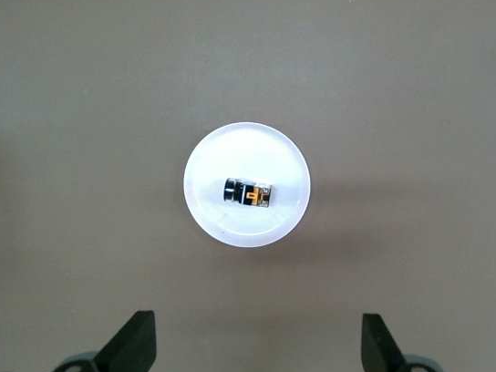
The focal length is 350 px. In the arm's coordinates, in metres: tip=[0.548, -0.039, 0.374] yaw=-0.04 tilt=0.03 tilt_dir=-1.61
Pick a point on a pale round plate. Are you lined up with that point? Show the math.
Pale round plate: pixel (251, 151)
Spot straight below the gripper: (275, 196)
Error right in the image ≈ -0.034 m
Error up in the image ≈ 0.068 m
Image right, in the arm's axes = (cos(yaw), sin(yaw)) = (cos(-0.04), sin(-0.04)) = (0.999, -0.040)
Image up, in the arm's axes = (-sin(yaw), cos(yaw)) = (0.040, 0.999)
Move = error right · image right + error up · image up = -0.034 · (0.999, -0.040) + 0.068 · (0.040, 0.999) = (-0.031, 0.069) m
New position = tip + move = (0.548, -0.039) + (-0.031, 0.069) = (0.517, 0.030) m
Length of the move = √((-0.031)² + 0.069²) = 0.076 m
Lined up (within 0.02 m)? 0.076 ≥ 0.02, so no
